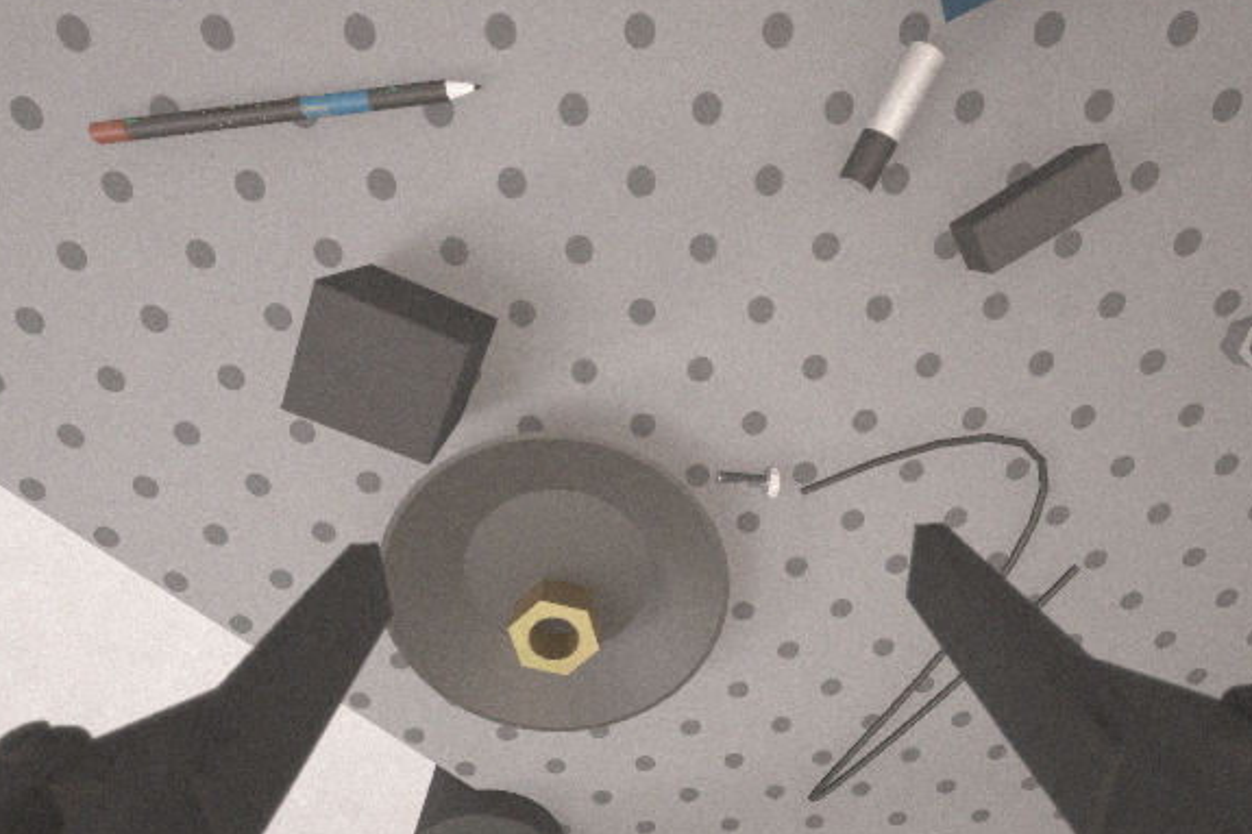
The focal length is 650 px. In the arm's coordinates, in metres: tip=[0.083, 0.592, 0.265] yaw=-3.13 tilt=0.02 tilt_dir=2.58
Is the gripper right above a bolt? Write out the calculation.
Bolt: pixel (754, 480)
Where the gripper would land: (629, 351)
Offset right in the picture ≈ 0.055 m
Offset up in the picture ≈ -0.060 m
Picture right, in the arm's axes = (cos(yaw), sin(yaw)) = (cos(-3.13), sin(-3.13)) = (-1.000, -0.012)
Picture up, in the arm's axes = (-sin(yaw), cos(yaw)) = (0.012, -1.000)
Move = offset right × picture right + offset up × picture up = 0.055 × (-1.000, -0.012) + (-0.060) × (0.012, -1.000) = (-0.056, 0.059) m
New position = tip + move = (0.083, 0.592) + (-0.056, 0.059) = (0.027, 0.651) m
Distance to move = √((-0.056)² + 0.059²) = 0.081 m
Lined up (within 0.02 m)? 0.081 ≥ 0.02, so no
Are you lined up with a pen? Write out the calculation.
Pen: pixel (279, 112)
Where the gripper would land: (629, 351)
Offset right in the picture ≈ -0.125 m
Offset up in the picture ≈ 0.094 m
Picture right, in the arm's axes = (cos(yaw), sin(yaw)) = (cos(-3.13), sin(-3.13)) = (-1.000, -0.012)
Picture up, in the arm's axes = (-sin(yaw), cos(yaw)) = (0.012, -1.000)
Move = offset right × picture right + offset up × picture up = -0.125 × (-1.000, -0.012) + 0.094 × (0.012, -1.000) = (0.126, -0.092) m
New position = tip + move = (0.083, 0.592) + (0.126, -0.092) = (0.209, 0.500) m
Distance to move = √(0.126² + (-0.092)²) = 0.156 m
Lined up (within 0.02 m)? 0.156 ≥ 0.02, so no
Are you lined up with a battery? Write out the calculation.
Battery: pixel (891, 116)
Where the gripper would land: (629, 351)
Offset right in the picture ≈ 0.099 m
Offset up in the picture ≈ 0.087 m
Picture right, in the arm's axes = (cos(yaw), sin(yaw)) = (cos(-3.13), sin(-3.13)) = (-1.000, -0.012)
Picture up, in the arm's axes = (-sin(yaw), cos(yaw)) = (0.012, -1.000)
Move = offset right × picture right + offset up × picture up = 0.099 × (-1.000, -0.012) + 0.087 × (0.012, -1.000) = (-0.098, -0.088) m
New position = tip + move = (0.083, 0.592) + (-0.098, -0.088) = (-0.015, 0.504) m
Distance to move = √((-0.098)² + (-0.088)²) = 0.132 m
Lined up (within 0.02 m)? 0.132 ≥ 0.02, so no
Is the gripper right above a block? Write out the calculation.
Block: pixel (386, 360)
Where the gripper would land: (629, 351)
Offset right in the picture ≈ -0.085 m
Offset up in the picture ≈ 0.012 m
Picture right, in the arm's axes = (cos(yaw), sin(yaw)) = (cos(-3.13), sin(-3.13)) = (-1.000, -0.012)
Picture up, in the arm's axes = (-sin(yaw), cos(yaw)) = (0.012, -1.000)
Move = offset right × picture right + offset up × picture up = -0.085 × (-1.000, -0.012) + 0.012 × (0.012, -1.000) = (0.085, -0.011) m
New position = tip + move = (0.083, 0.592) + (0.085, -0.011) = (0.168, 0.581) m
Distance to move = √(0.085² + (-0.011)²) = 0.086 m
Lined up (within 0.02 m)? 0.086 ≥ 0.02, so no
